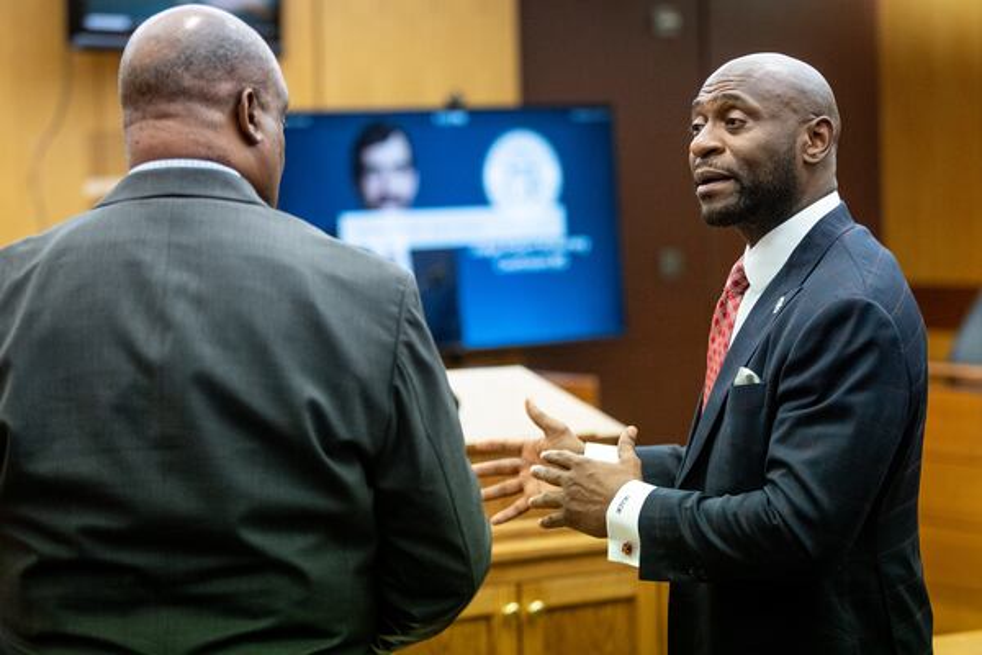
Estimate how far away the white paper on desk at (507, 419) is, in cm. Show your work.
Edge pixels: (462, 431), (622, 424)
Real size ≈ 29.6 cm
Apparent size = sqrt((622 - 462)^2 + (431 - 424)^2) = 160 px
Focal length ≈ 2940 px
Depth = focal length * real size / apparent size = 2940 * 29.6 / 160 = 543.9 cm
